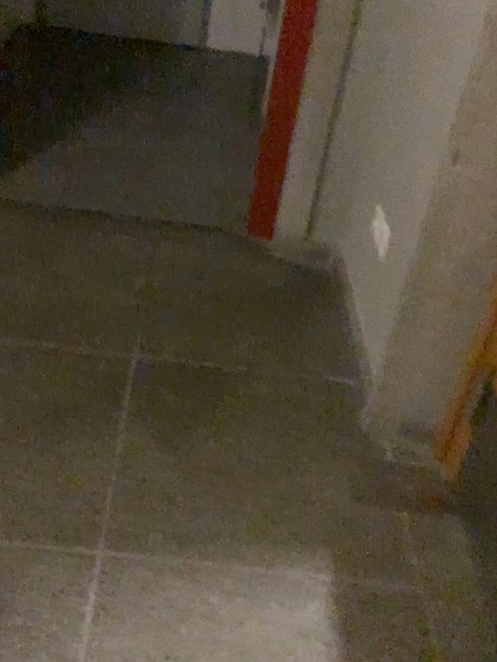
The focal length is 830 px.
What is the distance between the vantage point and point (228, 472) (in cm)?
197

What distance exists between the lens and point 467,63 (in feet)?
5.82

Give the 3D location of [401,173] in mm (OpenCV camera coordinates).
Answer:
(416, -430, 2280)

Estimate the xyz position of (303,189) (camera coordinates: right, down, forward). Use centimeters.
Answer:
(18, -47, 276)

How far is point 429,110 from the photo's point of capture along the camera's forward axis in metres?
2.00

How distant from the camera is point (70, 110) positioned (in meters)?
3.69

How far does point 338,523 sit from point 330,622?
0.88 feet

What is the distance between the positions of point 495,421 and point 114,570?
86cm

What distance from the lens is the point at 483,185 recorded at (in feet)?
5.69

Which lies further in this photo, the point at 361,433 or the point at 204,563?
the point at 361,433

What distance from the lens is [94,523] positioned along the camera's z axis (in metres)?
1.78

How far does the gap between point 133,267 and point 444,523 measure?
1265 mm

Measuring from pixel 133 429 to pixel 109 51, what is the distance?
3052mm

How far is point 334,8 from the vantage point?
7.99 feet

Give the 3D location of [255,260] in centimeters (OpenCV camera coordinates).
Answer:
(2, -24, 284)

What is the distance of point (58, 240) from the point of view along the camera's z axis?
274cm

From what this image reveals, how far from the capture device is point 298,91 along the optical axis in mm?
2540

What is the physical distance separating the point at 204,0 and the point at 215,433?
3.36m

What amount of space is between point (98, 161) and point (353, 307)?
1.34m
